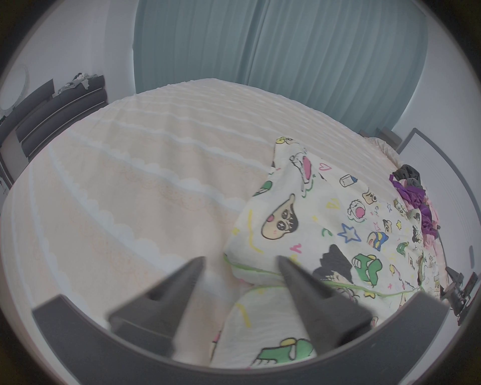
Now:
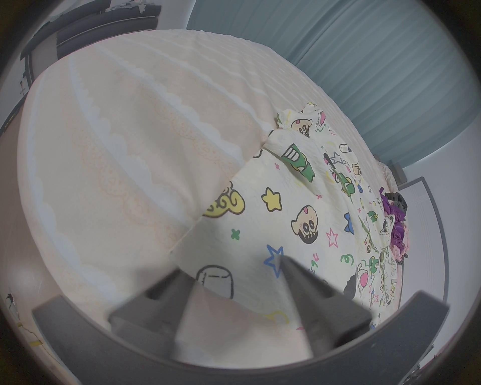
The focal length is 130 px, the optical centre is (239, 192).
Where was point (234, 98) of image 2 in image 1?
[147, 253]
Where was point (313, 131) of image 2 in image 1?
[301, 204]
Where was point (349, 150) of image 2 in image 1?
[354, 180]
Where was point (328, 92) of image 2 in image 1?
[289, 95]
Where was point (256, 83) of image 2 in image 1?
[187, 165]
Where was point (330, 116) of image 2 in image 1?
[307, 130]
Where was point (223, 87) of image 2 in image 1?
[129, 232]
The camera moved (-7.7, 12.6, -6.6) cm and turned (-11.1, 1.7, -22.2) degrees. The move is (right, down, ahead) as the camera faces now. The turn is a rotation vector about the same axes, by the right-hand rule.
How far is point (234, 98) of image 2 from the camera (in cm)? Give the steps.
In image 1: (147, 253)
Lens distortion: too large to triangulate
Estimated depth ≈ 15.1 cm
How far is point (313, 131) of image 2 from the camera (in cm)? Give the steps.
In image 1: (301, 204)
Lens distortion: too large to triangulate
Estimated depth ≈ 21.4 cm
